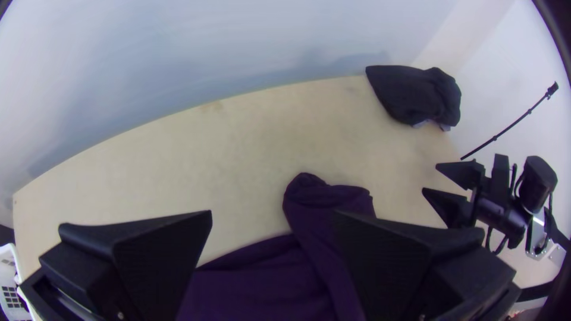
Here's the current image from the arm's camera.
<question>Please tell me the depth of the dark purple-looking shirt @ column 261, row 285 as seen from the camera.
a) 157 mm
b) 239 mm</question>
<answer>b</answer>
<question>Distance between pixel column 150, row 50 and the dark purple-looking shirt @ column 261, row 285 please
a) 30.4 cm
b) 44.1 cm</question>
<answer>b</answer>
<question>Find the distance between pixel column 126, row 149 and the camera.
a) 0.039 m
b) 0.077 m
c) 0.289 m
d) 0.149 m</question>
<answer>c</answer>
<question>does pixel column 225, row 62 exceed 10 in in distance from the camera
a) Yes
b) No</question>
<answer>a</answer>
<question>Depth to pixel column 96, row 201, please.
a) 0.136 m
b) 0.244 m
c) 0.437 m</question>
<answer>b</answer>
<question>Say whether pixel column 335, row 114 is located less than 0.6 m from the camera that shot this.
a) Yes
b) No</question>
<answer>a</answer>
